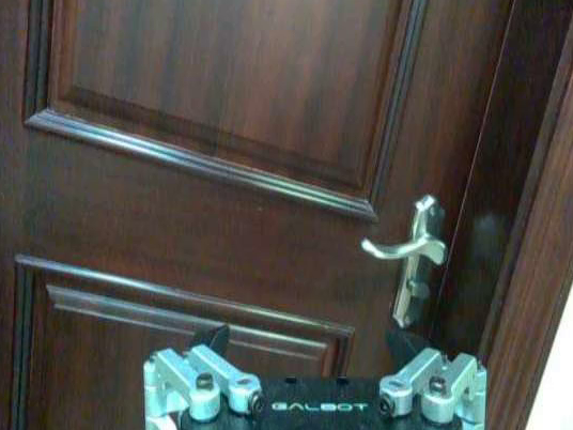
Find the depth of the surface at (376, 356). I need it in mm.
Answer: approximately 529 mm
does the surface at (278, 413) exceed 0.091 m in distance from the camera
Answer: yes
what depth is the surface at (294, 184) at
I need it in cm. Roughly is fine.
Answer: approximately 47 cm
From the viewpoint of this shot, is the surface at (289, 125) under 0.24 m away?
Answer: no
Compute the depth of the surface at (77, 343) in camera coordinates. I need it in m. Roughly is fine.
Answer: approximately 0.48 m
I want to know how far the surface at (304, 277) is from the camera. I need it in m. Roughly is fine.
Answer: approximately 0.49 m
